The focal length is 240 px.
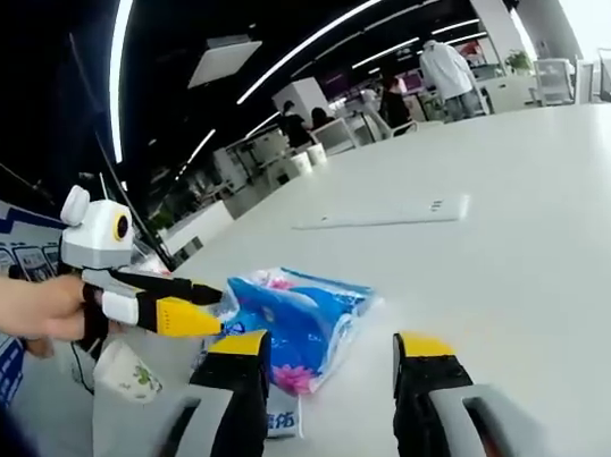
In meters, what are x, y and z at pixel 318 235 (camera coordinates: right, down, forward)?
(0.021, 0.011, 0.382)

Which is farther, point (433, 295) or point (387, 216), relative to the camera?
point (387, 216)

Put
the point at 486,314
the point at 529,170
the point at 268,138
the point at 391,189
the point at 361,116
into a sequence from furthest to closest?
the point at 268,138
the point at 361,116
the point at 391,189
the point at 529,170
the point at 486,314

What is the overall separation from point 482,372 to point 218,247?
0.653 meters

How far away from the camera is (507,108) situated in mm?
1647

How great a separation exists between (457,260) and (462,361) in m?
0.101

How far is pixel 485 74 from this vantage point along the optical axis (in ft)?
9.728

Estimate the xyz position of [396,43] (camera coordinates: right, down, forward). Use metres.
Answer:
(1.887, -4.119, 3.829)

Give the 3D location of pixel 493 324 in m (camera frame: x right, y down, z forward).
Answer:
(0.121, 0.064, 0.111)

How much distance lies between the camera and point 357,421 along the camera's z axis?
109 mm

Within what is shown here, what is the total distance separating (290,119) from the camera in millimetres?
3382

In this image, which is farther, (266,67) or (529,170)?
(266,67)

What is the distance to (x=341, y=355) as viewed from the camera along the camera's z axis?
0.156 m

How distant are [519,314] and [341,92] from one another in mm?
3678

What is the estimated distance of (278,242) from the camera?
1.454 ft

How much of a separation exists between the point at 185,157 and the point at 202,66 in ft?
8.930

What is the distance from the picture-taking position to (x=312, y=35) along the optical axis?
3.110 metres

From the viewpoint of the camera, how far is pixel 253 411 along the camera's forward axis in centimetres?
6.5

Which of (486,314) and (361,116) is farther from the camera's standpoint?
(361,116)

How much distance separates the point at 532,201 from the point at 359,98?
11.441 ft

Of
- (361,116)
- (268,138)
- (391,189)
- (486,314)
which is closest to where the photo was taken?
(486,314)

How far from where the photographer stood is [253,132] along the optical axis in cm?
527.9

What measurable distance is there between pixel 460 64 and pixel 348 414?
2.673 meters
